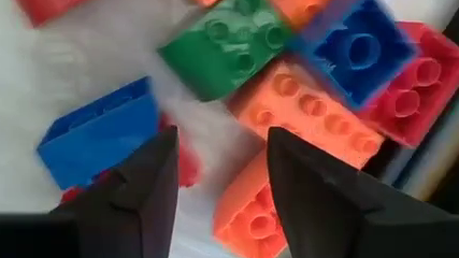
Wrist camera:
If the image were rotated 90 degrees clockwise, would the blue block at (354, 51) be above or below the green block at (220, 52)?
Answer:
Below.
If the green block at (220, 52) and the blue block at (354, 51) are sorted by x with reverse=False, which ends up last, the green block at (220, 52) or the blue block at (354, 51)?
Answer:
The blue block.
